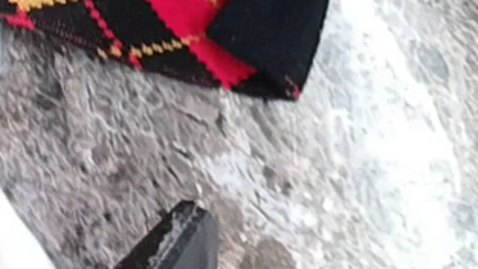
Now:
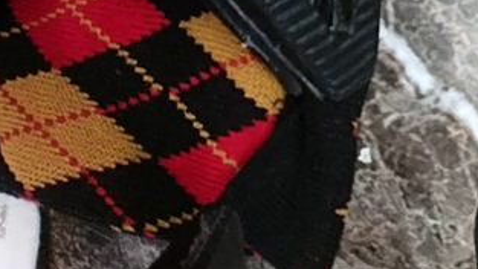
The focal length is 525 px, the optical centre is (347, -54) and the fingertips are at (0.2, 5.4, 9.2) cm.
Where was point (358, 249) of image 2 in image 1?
[286, 137]
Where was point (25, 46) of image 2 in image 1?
out of view
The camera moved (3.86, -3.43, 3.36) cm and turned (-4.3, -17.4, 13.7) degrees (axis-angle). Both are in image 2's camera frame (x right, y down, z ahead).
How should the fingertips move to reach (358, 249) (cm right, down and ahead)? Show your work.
Same point in image 1: (286, 137)
Lens distortion: too large to triangulate
Depth: about 12.1 cm
Right of the camera: about 0.3 cm
Down from the camera: about 7.9 cm
From the fingertips = (right, down, depth) - fingertips = (0.3, 7.9, 12.1) - (0.2, 5.4, 9.2) = (0.1, 2.5, 2.9) cm
If I closed now, would that point be between the fingertips? no
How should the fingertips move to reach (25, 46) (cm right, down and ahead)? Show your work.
Same point in image 1: out of view, so can't triangulate
Depth: about 12.9 cm
Right of the camera: about -9.2 cm
Down from the camera: about 2.9 cm
From the fingertips = (right, down, depth) - fingertips = (-9.2, 2.9, 12.9) - (0.2, 5.4, 9.2) = (-9.4, -2.5, 3.7) cm
If I closed now, would that point be between the fingertips? no
